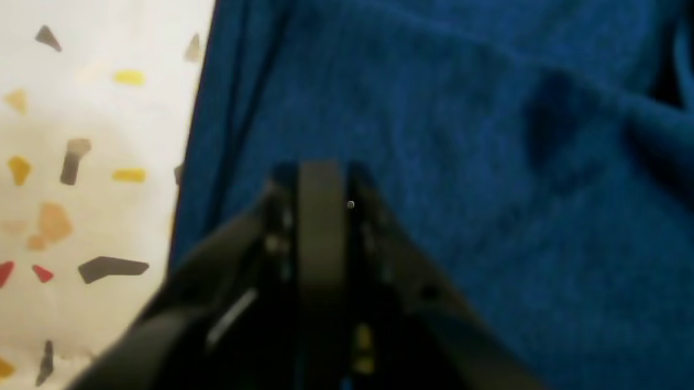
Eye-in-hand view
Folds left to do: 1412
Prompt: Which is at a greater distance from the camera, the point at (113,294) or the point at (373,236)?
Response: The point at (113,294).

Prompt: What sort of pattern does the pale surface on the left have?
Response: It has a terrazzo-like pattern of scattered, irregular coloured chips.

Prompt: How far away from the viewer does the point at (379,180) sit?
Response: 7.3 in.

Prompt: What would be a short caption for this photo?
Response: Dark gripper over blue fabric

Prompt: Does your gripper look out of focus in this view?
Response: Yes, the gripper looks blurry.

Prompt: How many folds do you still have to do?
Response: I still have 1412 folds to do.

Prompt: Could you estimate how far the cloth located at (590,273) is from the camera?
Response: 7.3 in.

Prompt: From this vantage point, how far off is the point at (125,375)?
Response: 2.6 in.

